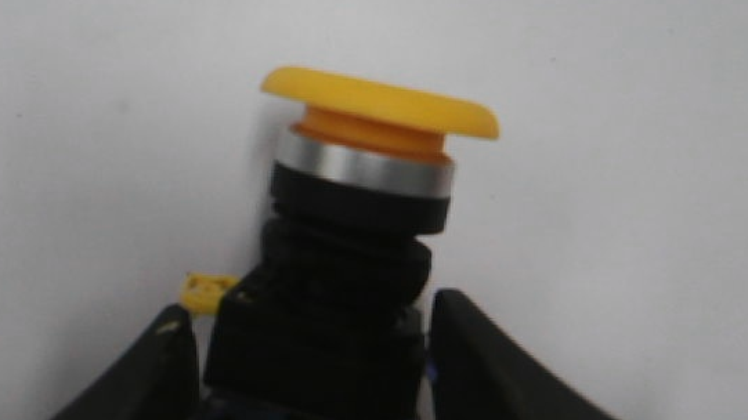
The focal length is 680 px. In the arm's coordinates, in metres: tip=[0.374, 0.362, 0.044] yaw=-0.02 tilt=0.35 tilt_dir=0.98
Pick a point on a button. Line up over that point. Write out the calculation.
Button: pixel (354, 223)
Where the gripper would land: (325, 351)
Error right in the picture ≈ 0.003 m
Error up in the picture ≈ 0.024 m
Picture right, in the arm's axes = (cos(yaw), sin(yaw)) = (cos(-0.02), sin(-0.02)) = (1.000, -0.020)
Picture up, in the arm's axes = (-sin(yaw), cos(yaw)) = (0.020, 1.000)
Move = error right × picture right + error up × picture up = 0.003 × (1.000, -0.020) + 0.024 × (0.020, 1.000) = (0.003, 0.024) m
Target = tip + move = (0.374, 0.362) + (0.003, 0.024) = (0.377, 0.386) m
Length of the move = √(0.003² + 0.024²) = 0.024 m
Lined up before moving (within 0.02 m)? 0.024 ≥ 0.02, so no
